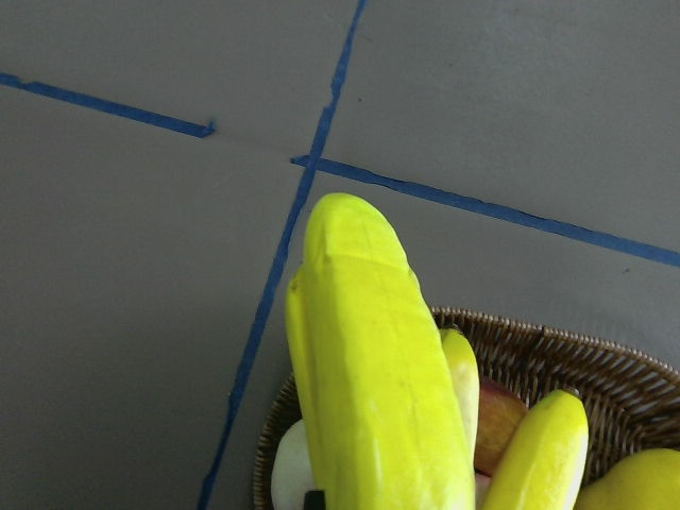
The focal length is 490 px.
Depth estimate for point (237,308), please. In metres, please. 0.382 metres
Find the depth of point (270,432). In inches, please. 12.8 inches
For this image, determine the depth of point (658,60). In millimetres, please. 362 millimetres
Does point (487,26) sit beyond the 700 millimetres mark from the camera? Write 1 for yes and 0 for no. 0
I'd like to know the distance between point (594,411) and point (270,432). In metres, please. 0.221 metres
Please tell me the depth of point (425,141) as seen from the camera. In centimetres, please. 37.6 centimetres
